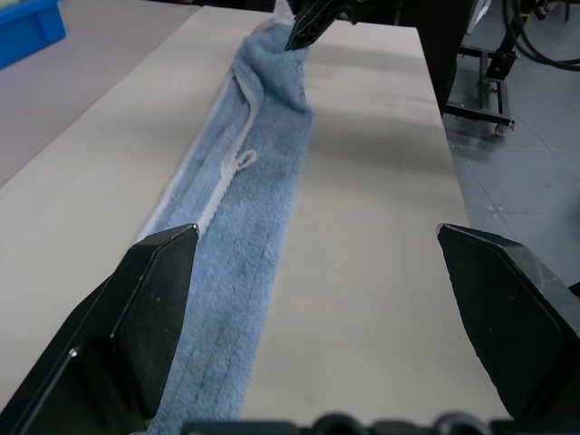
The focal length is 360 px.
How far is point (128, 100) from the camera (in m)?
0.390
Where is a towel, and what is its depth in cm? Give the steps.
Position in the image: (232, 185)
Opposite edges: (155, 211), (281, 243)
Span in the image = √((281 - 155)² + (243 - 211)²) = 130 px
Actual span ≈ 9.9 cm
Distance from the camera = focal length · actual span / span in the image = 360 · 9.9 / 130 = 27.4 cm
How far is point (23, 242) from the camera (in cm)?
24.9
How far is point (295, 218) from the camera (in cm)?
27.2
